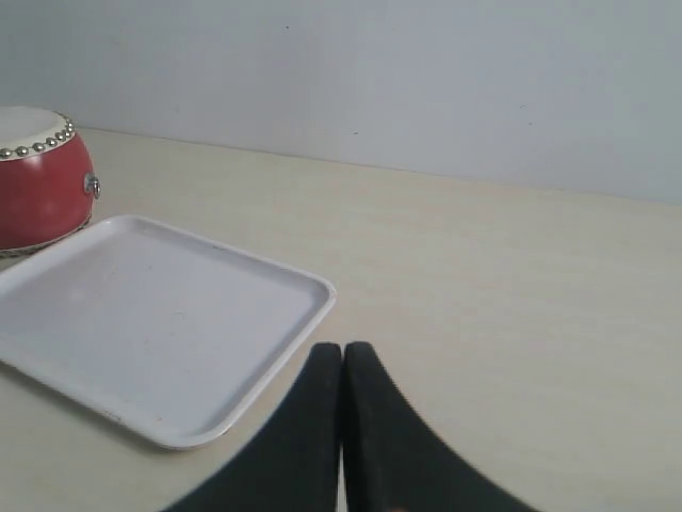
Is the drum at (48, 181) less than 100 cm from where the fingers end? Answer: yes
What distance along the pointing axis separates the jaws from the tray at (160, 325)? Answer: about 255 mm
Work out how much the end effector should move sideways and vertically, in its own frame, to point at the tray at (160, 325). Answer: left 136 mm, down 132 mm
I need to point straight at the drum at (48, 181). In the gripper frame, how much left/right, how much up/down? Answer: left 245 mm, down 41 mm
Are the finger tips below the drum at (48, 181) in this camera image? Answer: yes
